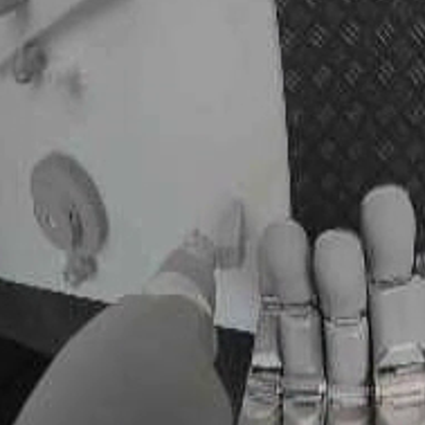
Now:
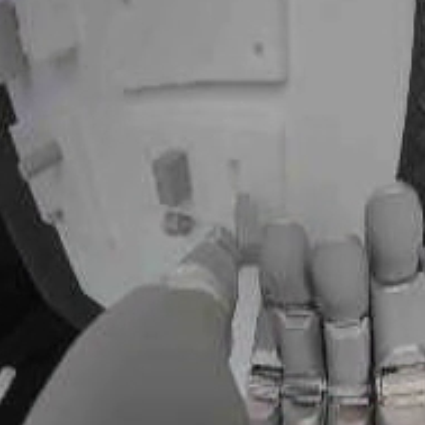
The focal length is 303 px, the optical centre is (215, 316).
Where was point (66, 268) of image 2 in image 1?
out of view
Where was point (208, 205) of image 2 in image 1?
[49, 5]
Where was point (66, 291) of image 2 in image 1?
out of view
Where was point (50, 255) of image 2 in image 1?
out of view
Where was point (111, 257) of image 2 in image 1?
out of view
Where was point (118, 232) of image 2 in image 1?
out of view
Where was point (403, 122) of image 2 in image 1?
out of view
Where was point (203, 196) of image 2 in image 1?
out of view
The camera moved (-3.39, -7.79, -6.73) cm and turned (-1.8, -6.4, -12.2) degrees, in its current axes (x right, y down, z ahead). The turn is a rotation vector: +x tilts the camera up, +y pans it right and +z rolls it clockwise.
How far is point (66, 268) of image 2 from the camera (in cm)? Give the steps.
Same point in image 1: out of view, so can't triangulate
Depth ≈ 41.7 cm
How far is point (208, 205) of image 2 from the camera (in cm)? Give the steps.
Same point in image 1: (49, 5)
Lens distortion: too large to triangulate
Depth ≈ 16.7 cm
